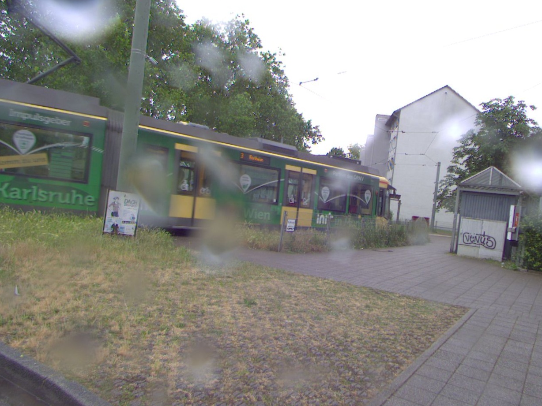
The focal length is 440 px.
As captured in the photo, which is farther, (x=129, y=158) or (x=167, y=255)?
(x=129, y=158)

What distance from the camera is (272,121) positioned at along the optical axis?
51.1 meters

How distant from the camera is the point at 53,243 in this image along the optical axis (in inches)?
313

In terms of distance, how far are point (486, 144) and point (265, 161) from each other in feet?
93.9

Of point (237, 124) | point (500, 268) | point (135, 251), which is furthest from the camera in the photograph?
point (237, 124)

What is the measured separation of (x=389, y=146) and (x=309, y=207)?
4912 cm

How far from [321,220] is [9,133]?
10.3m

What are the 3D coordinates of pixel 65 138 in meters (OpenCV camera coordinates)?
(-5.18, -1.57, 11.73)

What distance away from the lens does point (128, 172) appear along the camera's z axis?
9498 millimetres

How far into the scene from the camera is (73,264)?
7.26 metres

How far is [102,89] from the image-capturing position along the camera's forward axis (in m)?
21.9

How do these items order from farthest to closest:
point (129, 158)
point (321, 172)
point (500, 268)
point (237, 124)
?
1. point (237, 124)
2. point (321, 172)
3. point (500, 268)
4. point (129, 158)

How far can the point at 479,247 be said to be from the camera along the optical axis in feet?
49.1

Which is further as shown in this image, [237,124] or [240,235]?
[237,124]

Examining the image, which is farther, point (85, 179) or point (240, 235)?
point (240, 235)

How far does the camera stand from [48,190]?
37.9 feet

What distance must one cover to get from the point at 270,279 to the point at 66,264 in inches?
129

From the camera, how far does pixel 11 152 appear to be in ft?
36.7

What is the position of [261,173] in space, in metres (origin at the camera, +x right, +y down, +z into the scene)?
(-0.30, -1.00, 15.18)

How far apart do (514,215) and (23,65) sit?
99.7 ft

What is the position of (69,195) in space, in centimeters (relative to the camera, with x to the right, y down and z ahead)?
(-511, -16, 1174)

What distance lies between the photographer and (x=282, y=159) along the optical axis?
614 inches

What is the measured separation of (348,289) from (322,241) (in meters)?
6.05
